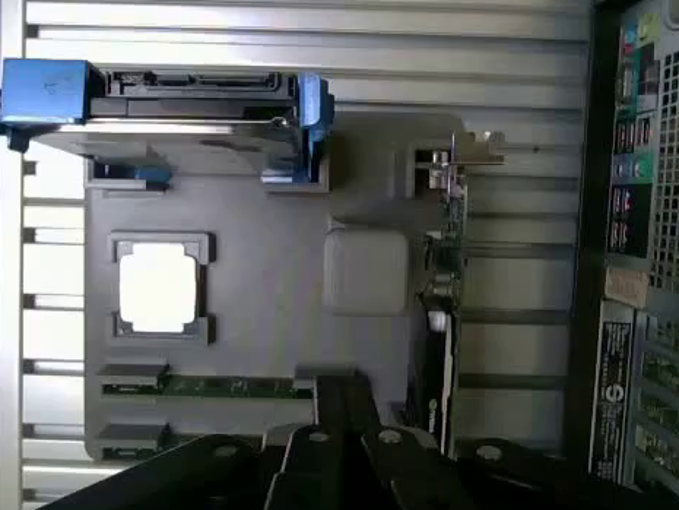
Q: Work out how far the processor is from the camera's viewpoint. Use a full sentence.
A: In camera coordinates, the processor has a depth of 12.3 inches.
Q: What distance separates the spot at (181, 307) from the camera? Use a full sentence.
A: Relative to the camera, the spot at (181, 307) sits at a depth of 12.4 inches.
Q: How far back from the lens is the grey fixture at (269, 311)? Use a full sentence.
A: The depth of the grey fixture at (269, 311) is 13.0 inches.
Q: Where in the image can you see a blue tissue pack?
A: I'd need a view that shows the blue tissue pack, and this one doesn't.
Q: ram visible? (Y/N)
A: Y
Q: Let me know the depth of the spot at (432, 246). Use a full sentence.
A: The depth at the spot at (432, 246) is 11.0 inches.
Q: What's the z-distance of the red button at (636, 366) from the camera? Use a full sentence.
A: I don't see a red button.
